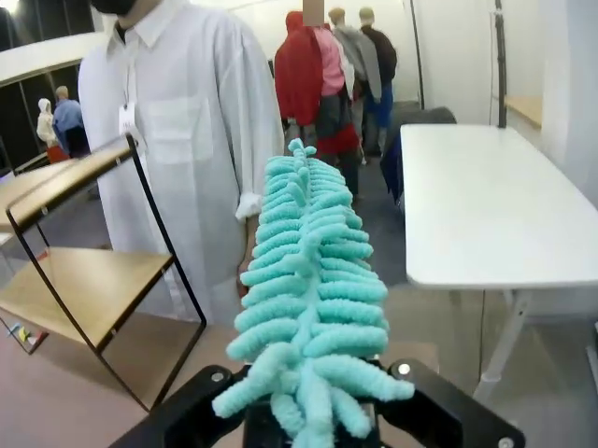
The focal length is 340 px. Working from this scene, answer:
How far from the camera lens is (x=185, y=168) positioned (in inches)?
25.44

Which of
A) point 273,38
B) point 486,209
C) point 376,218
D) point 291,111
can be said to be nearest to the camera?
point 486,209

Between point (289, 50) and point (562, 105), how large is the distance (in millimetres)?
1633

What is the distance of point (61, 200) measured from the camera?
30.0cm

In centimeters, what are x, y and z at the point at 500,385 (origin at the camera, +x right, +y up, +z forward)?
(82.0, -62.4, 110.1)

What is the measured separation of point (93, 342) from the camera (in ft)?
1.146

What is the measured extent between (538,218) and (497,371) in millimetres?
435

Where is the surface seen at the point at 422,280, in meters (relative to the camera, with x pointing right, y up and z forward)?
(0.229, -0.090, 0.592)

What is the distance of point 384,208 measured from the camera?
250.6 centimetres

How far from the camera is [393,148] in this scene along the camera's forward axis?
91.70 inches

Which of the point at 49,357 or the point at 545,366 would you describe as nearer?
the point at 49,357

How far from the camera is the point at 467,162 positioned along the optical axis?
1.024 metres

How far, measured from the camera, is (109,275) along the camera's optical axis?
0.476 meters

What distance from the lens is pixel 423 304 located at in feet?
5.201

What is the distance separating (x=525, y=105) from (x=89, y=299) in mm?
2436

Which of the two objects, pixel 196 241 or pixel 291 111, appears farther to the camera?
pixel 291 111

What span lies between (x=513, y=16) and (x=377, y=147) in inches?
79.29

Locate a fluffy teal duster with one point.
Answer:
(309, 289)
